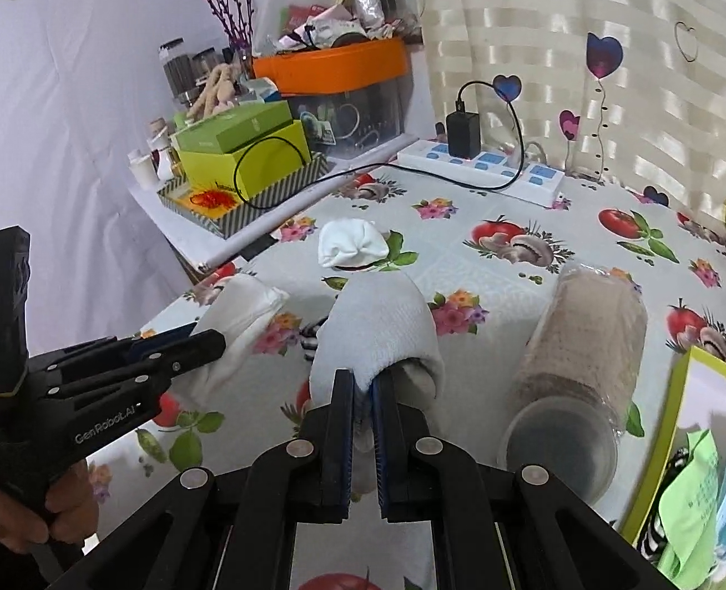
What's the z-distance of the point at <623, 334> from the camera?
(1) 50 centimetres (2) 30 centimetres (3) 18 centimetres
(3)
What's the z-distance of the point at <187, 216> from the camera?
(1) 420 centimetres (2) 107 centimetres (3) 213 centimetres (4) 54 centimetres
(4)
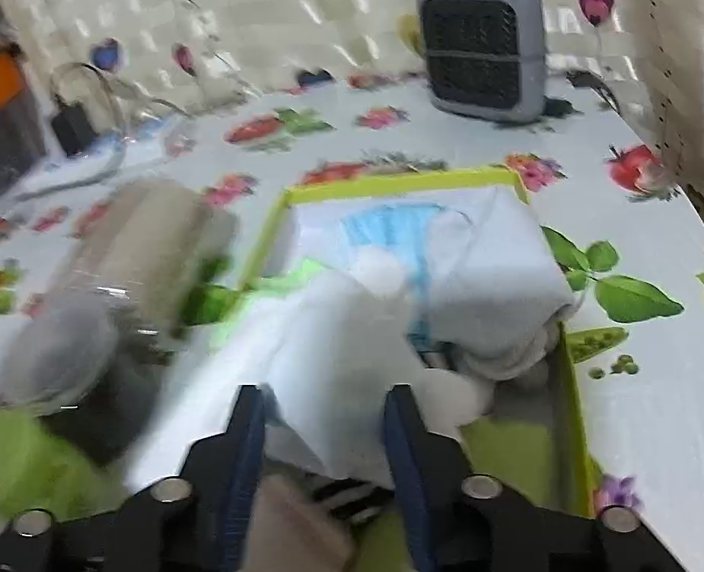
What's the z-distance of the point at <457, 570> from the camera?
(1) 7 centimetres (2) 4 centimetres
(1)
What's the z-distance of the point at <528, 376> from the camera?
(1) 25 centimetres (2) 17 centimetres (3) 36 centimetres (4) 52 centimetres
(2)
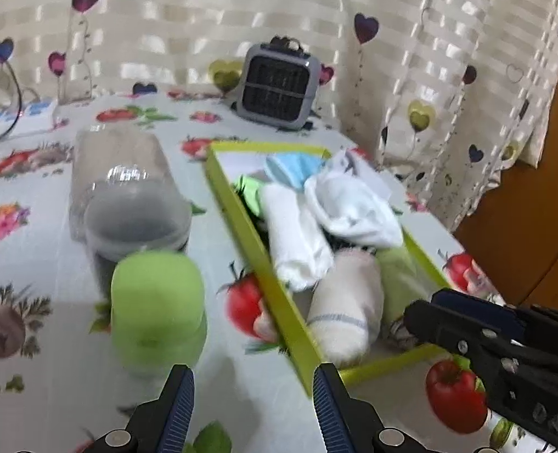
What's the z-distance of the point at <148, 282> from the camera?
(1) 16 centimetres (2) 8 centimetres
(1)
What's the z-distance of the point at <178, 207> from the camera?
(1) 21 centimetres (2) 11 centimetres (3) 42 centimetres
(1)
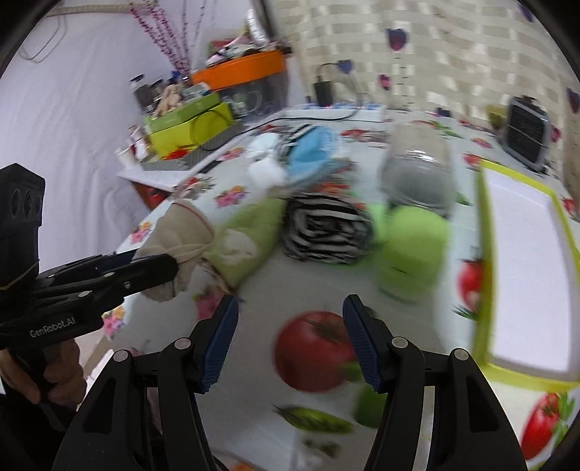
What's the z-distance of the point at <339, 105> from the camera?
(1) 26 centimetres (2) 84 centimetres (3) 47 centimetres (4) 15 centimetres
(3)
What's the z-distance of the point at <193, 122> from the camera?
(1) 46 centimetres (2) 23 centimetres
(1)
